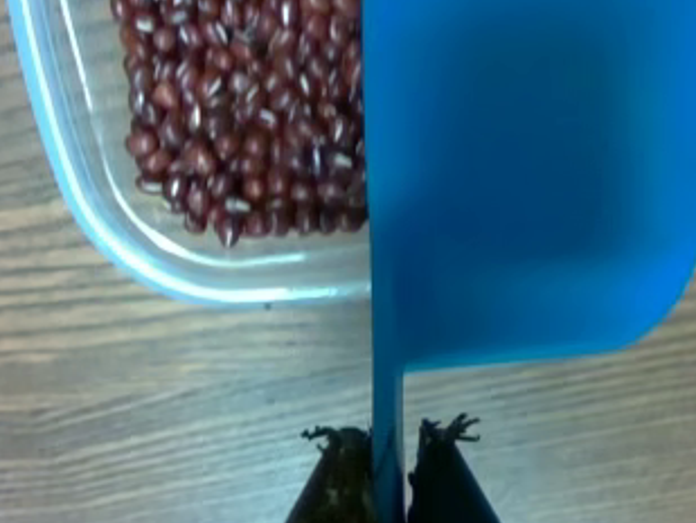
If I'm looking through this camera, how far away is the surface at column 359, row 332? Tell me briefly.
The camera is 25.7 centimeters from the surface at column 359, row 332.
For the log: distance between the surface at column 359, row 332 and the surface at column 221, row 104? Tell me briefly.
The distance is about 10.3 centimeters.
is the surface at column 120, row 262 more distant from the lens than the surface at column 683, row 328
nope
